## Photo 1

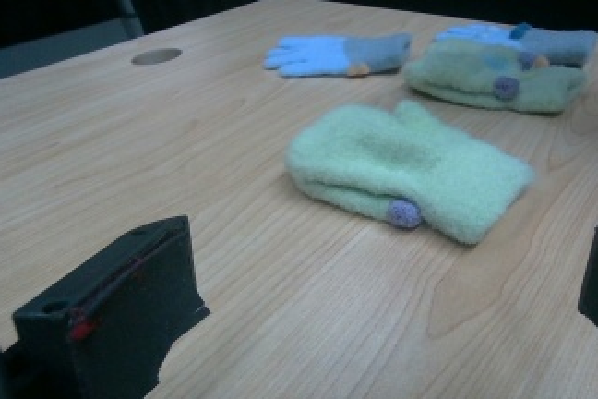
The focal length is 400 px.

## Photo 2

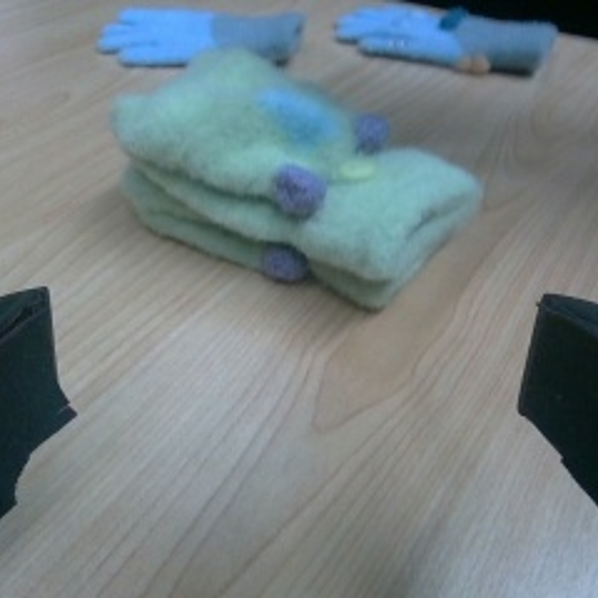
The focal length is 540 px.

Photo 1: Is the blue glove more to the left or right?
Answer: right
